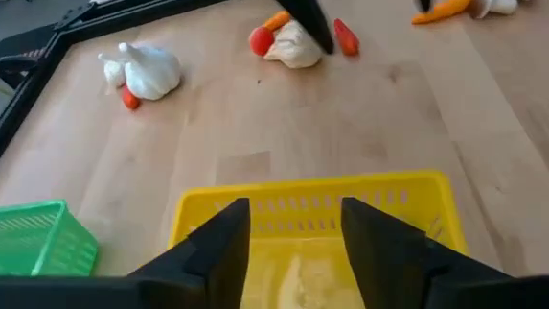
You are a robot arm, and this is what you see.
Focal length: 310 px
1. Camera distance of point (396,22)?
326 millimeters
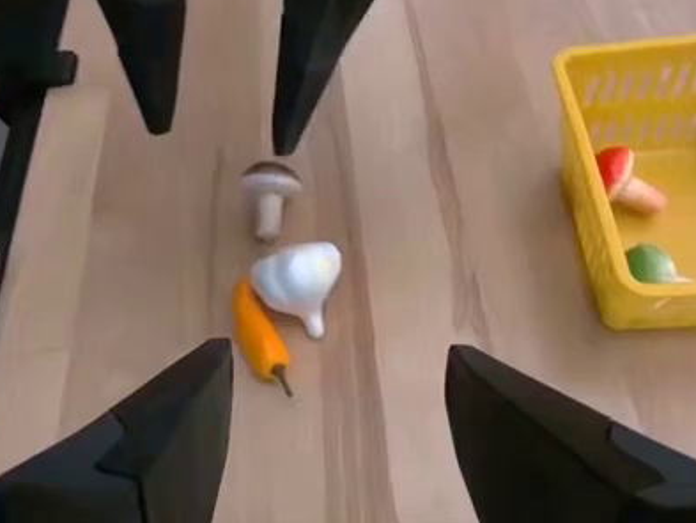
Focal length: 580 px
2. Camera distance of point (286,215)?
284 millimeters
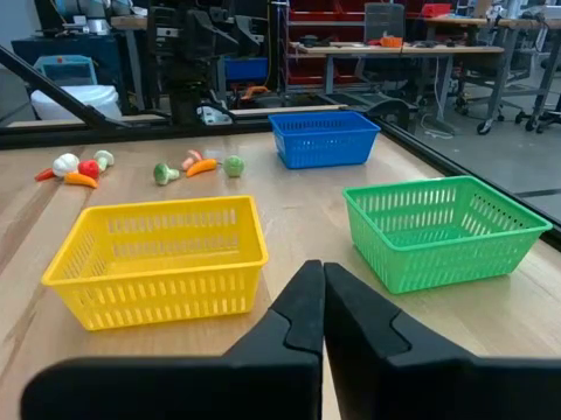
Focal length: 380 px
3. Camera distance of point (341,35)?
3642 millimeters
